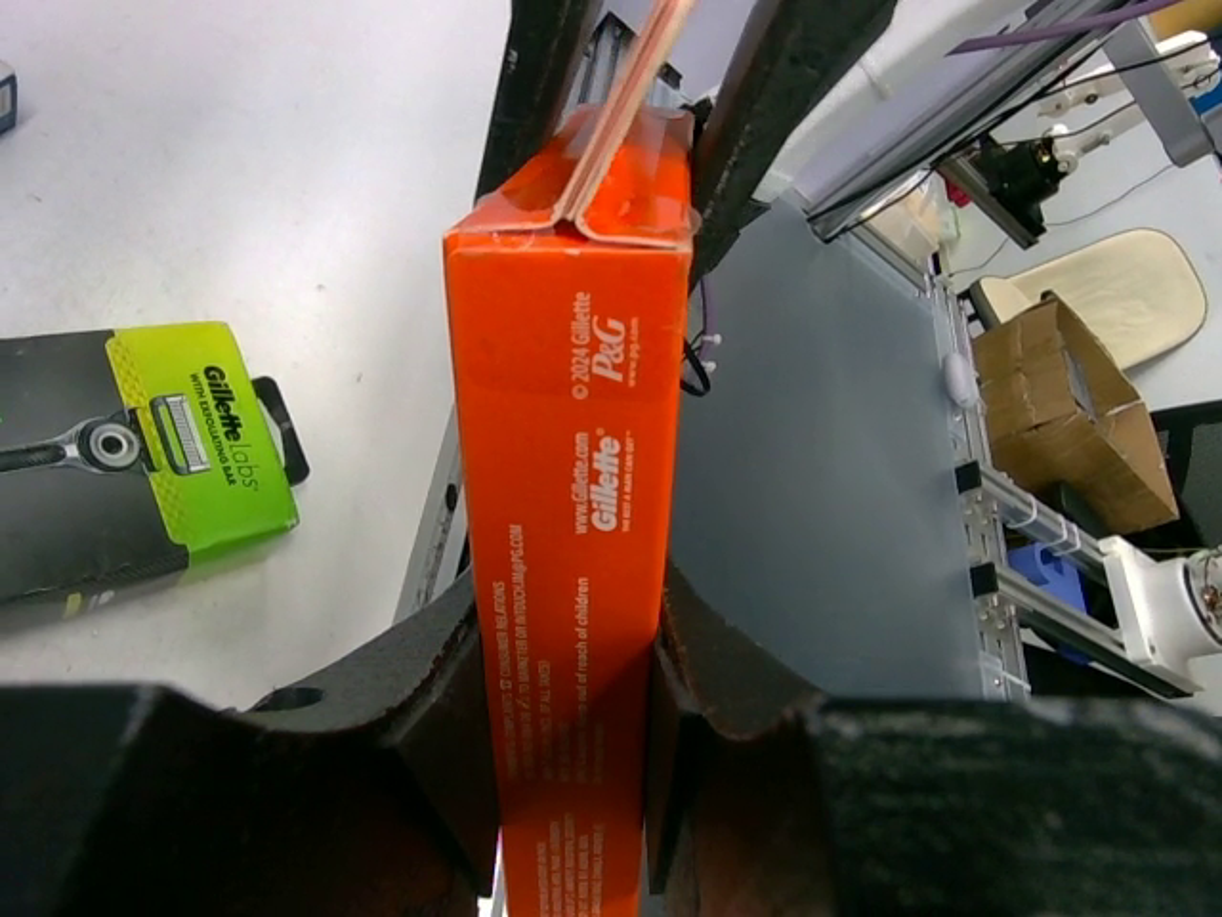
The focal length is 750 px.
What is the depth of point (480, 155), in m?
0.537
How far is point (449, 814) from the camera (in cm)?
7.3
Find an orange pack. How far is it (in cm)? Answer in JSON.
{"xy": [566, 306], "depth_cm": 7.5}
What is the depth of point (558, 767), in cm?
11.3
